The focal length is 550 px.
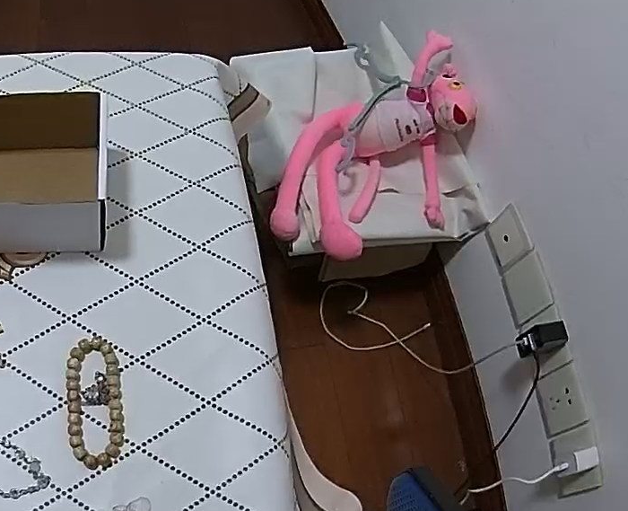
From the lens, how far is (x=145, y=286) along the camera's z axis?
1.411ft

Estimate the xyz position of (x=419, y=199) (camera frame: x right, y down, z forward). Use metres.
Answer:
(0.183, -0.095, 0.938)

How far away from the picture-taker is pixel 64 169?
460 mm

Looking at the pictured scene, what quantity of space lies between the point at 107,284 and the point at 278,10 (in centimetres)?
127.9

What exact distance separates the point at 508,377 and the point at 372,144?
0.44 meters

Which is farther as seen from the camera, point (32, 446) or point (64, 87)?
point (64, 87)

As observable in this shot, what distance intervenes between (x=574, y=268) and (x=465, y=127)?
0.932ft

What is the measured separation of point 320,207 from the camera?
83.1 centimetres

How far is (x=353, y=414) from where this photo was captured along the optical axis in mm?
911

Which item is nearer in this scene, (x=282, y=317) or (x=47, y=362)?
(x=47, y=362)

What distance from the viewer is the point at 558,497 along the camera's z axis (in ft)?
2.41

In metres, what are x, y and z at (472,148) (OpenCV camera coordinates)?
(0.280, -0.184, 0.923)

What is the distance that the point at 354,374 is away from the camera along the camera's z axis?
94.8 centimetres

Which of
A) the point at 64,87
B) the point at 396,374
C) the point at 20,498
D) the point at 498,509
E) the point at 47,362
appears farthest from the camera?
the point at 396,374

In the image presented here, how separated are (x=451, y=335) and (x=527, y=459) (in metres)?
0.28

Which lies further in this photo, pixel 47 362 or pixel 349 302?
pixel 349 302

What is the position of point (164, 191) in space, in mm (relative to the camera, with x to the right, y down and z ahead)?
(-132, -58, 484)

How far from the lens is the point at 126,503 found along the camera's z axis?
340mm

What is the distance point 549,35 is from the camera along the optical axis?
0.71 m

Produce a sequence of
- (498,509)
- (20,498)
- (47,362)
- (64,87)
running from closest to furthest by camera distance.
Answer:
(20,498) → (47,362) → (64,87) → (498,509)

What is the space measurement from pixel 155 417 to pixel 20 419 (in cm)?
10.0

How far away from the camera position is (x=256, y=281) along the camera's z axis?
464 mm

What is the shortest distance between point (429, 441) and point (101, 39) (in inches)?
44.74
